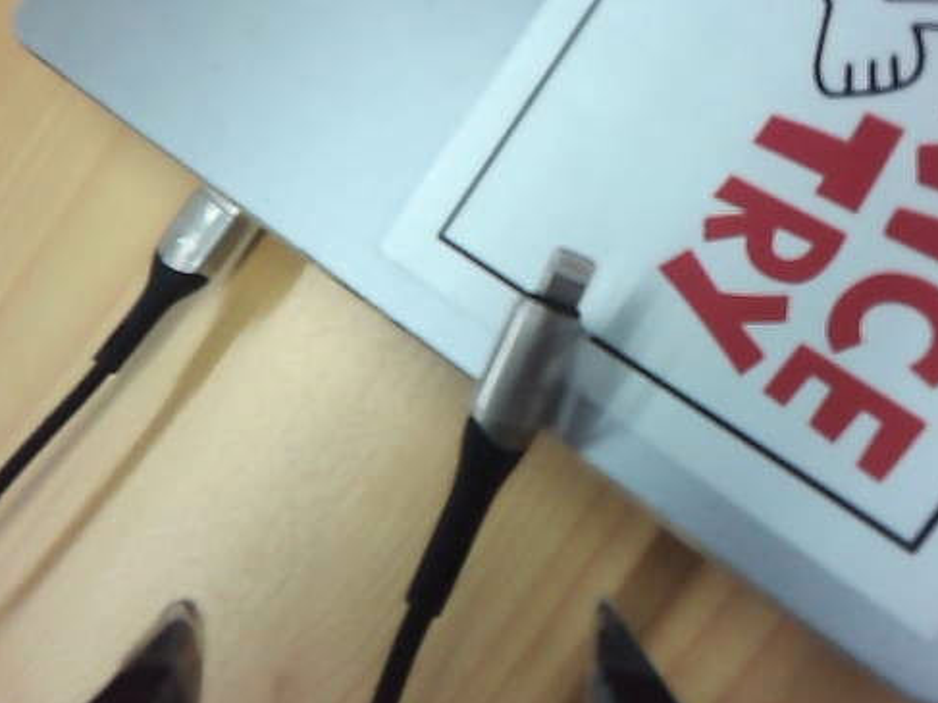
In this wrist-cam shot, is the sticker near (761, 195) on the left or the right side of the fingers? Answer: right
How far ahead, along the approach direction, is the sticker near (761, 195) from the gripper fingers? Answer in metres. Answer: 0.04
